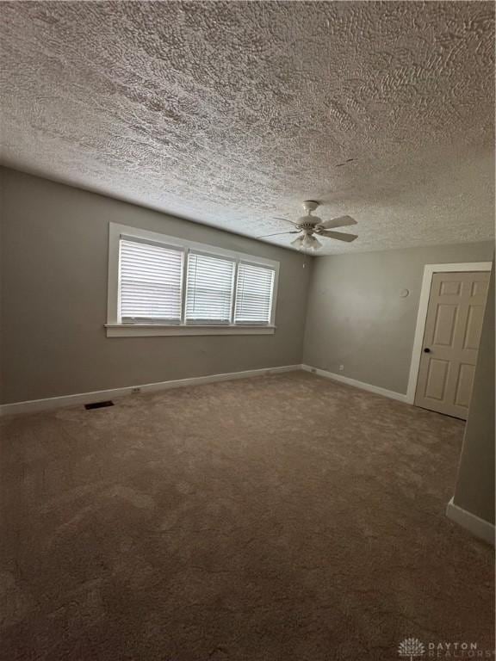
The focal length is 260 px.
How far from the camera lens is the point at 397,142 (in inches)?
67.4

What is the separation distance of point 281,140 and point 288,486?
254 centimetres

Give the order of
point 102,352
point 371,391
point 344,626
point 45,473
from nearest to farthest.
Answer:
point 344,626
point 45,473
point 102,352
point 371,391

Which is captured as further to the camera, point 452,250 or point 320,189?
point 452,250

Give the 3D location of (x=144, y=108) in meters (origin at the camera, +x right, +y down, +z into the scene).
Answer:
(-0.63, -1.35, 1.59)

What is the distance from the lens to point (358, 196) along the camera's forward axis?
2553 mm

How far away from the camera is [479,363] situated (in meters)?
1.74

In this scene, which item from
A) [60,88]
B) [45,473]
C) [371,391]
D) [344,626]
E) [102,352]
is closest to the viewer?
[344,626]

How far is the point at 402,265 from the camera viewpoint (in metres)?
4.34

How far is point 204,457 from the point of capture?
2.36m

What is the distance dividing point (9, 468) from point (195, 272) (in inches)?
117

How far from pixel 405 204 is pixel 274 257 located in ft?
8.45

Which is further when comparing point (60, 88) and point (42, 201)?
point (42, 201)

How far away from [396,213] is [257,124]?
78.5 inches

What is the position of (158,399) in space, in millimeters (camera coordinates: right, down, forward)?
(-1203, 936, 3539)

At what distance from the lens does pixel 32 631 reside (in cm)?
107

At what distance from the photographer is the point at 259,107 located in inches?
59.2

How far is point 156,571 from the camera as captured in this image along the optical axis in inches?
52.9

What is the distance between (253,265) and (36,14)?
12.3 feet

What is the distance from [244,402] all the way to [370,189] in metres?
2.91

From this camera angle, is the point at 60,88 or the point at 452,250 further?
the point at 452,250

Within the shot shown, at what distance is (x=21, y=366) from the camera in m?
2.82

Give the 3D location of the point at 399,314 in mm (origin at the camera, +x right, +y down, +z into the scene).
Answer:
(2529, -265, 4363)
